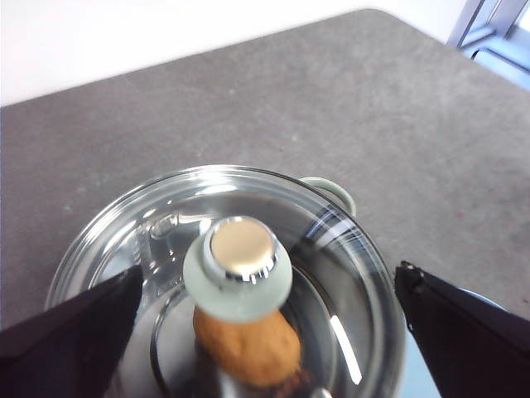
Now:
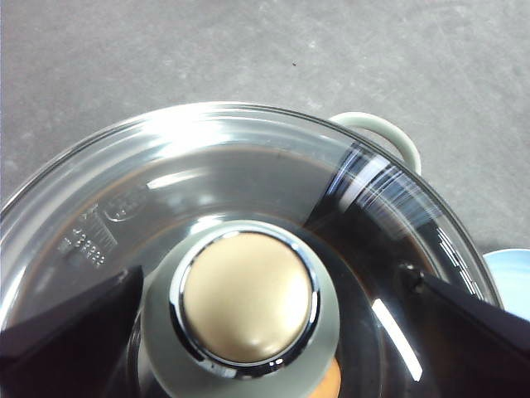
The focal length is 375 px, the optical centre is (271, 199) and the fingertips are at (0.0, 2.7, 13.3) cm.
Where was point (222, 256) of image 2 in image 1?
[230, 230]
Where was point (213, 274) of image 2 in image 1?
[225, 237]
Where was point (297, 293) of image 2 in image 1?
[266, 246]
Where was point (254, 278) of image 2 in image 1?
[245, 239]
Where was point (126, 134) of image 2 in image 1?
[170, 181]
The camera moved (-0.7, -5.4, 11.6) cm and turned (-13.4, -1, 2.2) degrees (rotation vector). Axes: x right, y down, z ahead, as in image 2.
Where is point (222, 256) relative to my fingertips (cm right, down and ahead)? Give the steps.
Match in image 1: (230, 230)
Lens distortion: small
Without the rotation = (230, 230) rotated by (13.4, 1, -2.2) degrees = (236, 143)
Shift in y = 143 - 256 = -113 px
Pixels from centre = 143 - 199 = -56 px
Depth = (focal length · move down - pixels from centre · move ahead) / shift = (375 · (-5.4) - (-56) · 11.6) / (-113) = (-2025 - (-649.6)) / (-113) = -1375.4 / (-113) = 12.2 cm
Right of the camera = (x - centre x) · depth / focal length = (222 - 271) · 12.2 / 375 = -1.6 cm
Down from the camera = (y - centre y) · depth / focal length = (256 - 199) · 12.2 / 375 = 1.9 cm
Offset = (right, down, depth) - fingertips = (-1.6, 1.9, 12.2) - (0.0, 2.7, 13.3) = (-1.6, -0.8, -1.1) cm
Between the fingers? maybe
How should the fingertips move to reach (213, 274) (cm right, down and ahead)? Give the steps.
Match in image 1: (225, 237)
Lens distortion: small
Without the rotation = (225, 237) rotated by (13.4, 1, -2.2) degrees = (231, 151)
Shift in y = 151 - 274 = -123 px
Pixels from centre = 151 - 199 = -48 px
Depth = (focal length · move down - pixels from centre · move ahead) / shift = (375 · (-5.4) - (-48) · 11.6) / (-123) = (-2025 - (-556.8)) / (-123) = -1468.2 / (-123) = 11.9 cm
Right of the camera = (x - centre x) · depth / focal length = (213 - 271) · 11.9 / 375 = -1.8 cm
Down from the camera = (y - centre y) · depth / focal length = (274 - 199) · 11.9 / 375 = 2.4 cm
Offset = (right, down, depth) - fingertips = (-1.8, 2.4, 11.9) - (0.0, 2.7, 13.3) = (-1.8, -0.3, -1.4) cm
Between the fingers? yes
